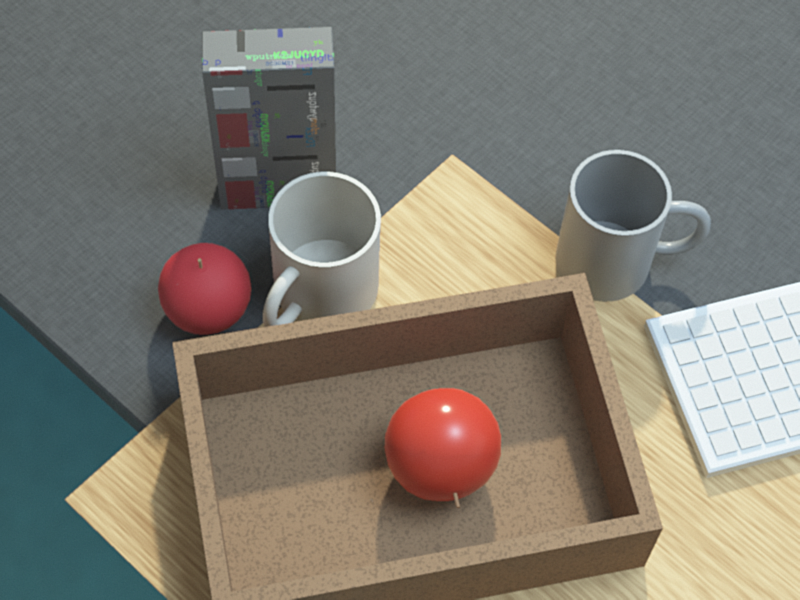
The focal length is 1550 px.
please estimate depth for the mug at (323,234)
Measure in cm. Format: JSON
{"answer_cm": 120.7}

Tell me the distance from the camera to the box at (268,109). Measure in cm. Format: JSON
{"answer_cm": 111.9}

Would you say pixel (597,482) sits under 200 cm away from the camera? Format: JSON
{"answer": true}

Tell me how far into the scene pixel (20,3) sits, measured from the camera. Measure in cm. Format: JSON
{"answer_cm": 133.0}

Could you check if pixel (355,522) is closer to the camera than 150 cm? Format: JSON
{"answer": true}

